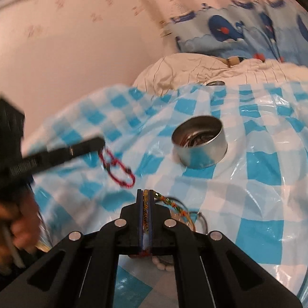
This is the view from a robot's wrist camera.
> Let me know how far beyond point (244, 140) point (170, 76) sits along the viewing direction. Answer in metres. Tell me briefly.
0.579 meters.
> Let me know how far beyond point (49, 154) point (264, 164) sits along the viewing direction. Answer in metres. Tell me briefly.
0.062 meters.
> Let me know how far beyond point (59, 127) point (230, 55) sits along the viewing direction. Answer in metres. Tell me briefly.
0.376 meters.
